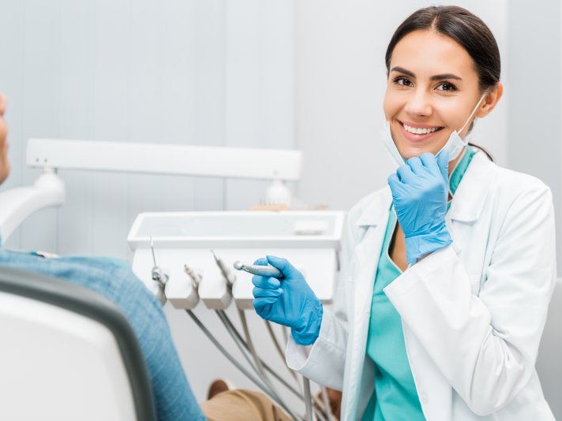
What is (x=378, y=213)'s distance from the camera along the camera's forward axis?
1206mm

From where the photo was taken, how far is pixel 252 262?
3.87 feet

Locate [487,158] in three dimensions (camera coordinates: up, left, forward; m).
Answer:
(0.11, -0.42, 1.18)

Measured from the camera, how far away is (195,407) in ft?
1.97

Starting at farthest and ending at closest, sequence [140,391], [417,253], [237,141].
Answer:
[237,141], [417,253], [140,391]

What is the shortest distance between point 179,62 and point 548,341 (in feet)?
4.24

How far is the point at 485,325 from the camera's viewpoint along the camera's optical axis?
2.91ft

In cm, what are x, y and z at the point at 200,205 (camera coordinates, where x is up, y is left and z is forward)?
(2, 25, 182)

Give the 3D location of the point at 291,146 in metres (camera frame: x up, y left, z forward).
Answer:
(0.20, -0.03, 1.79)

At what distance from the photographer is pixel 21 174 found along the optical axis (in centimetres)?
178

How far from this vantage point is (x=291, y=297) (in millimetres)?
1087

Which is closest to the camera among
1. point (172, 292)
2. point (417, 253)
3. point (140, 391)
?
point (140, 391)

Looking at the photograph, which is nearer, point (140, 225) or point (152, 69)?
point (140, 225)

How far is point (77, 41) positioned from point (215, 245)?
95 centimetres

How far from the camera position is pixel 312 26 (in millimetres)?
1948

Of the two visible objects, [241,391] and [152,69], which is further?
[152,69]

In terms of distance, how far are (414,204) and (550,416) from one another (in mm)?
404

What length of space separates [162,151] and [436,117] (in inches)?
30.0

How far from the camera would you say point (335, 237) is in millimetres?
1207

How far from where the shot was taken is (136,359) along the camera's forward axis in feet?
1.52

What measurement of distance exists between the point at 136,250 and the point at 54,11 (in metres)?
0.95

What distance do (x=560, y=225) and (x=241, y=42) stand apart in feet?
3.71
